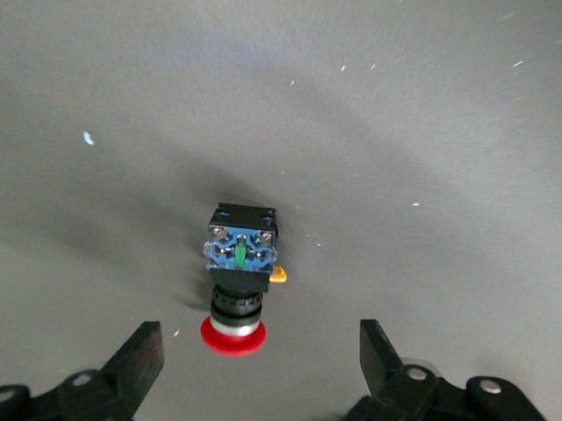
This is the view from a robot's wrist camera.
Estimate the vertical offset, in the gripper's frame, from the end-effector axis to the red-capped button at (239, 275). Go 29 millimeters up.
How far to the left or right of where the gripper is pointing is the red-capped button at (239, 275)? It's 13 millimeters to the left.
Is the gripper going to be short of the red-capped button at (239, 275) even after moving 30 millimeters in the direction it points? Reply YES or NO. NO.
